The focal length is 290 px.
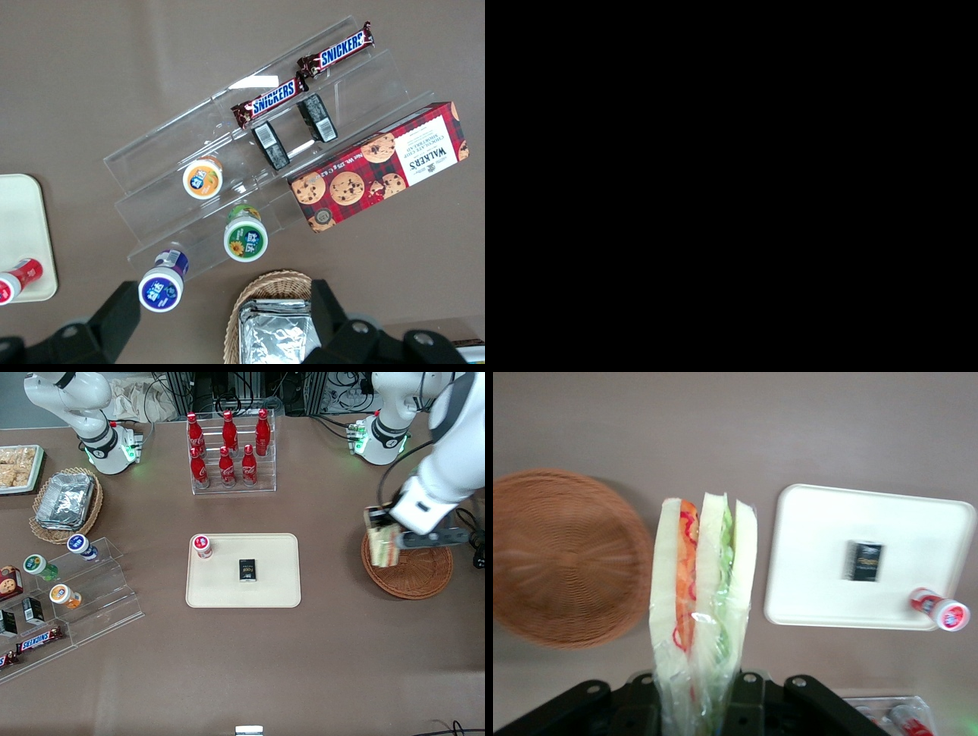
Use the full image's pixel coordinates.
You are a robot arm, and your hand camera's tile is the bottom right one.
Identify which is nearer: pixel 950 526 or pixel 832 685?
pixel 950 526

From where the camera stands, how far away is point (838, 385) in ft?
1.584

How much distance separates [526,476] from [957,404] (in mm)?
705

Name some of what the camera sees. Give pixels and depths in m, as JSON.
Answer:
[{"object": "tray", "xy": [818, 591], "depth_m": 0.567}, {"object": "sandwich", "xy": [702, 622], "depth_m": 0.115}, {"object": "basket", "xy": [566, 557], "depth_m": 0.497}]

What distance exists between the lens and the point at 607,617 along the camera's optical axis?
507mm

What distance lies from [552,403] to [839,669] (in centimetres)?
70.7

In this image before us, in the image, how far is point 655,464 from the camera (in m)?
0.485

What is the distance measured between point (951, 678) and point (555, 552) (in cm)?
84.3

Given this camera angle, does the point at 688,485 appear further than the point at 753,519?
Yes

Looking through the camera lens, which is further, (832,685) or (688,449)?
(832,685)

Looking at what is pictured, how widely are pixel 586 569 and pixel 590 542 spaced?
0.157 ft

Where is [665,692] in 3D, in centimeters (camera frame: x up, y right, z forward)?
(-4.9, -2.6, 10.7)

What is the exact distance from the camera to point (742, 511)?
13.3cm

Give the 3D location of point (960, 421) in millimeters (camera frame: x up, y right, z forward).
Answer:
(240, 390, 514)

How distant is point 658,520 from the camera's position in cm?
50.7

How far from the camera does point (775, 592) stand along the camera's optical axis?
0.559 m

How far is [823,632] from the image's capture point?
23.28 inches

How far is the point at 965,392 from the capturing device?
504 millimetres
